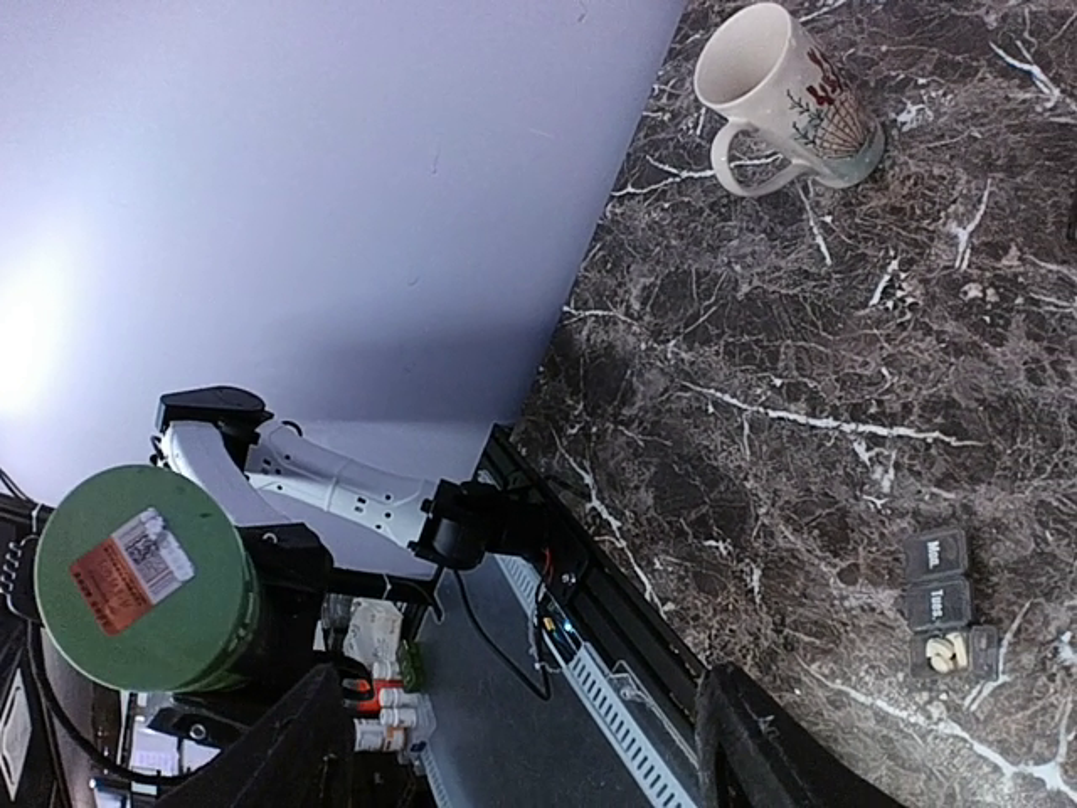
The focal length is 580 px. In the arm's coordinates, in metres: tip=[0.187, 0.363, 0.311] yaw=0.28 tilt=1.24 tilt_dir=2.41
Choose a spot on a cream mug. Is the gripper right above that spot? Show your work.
Cream mug: at (749, 59)
Going straight down, the gripper lands at: (967, 634)
Offset right in the picture: about 0.020 m, after correcting for the viewing angle (in raw pixels, the point is left of the landing spot)
Offset up in the picture: about 0.389 m
Picture right, in the arm's axes = (cos(yaw), sin(yaw)) = (cos(0.28), sin(0.28)) = (0.961, 0.276)
Picture up, in the arm's axes = (-sin(yaw), cos(yaw)) = (-0.276, 0.961)
Move = offset right * picture right + offset up * picture up = 0.020 * (0.961, 0.276) + 0.389 * (-0.276, 0.961) = (-0.088, 0.379) m
Goal = tip + move = (0.187, 0.363) + (-0.088, 0.379) = (0.099, 0.742) m
Distance to move = sqrt((-0.088)^2 + 0.379^2) = 0.389 m
Lined up (within 0.02 m)? 0.389 >= 0.02, so no
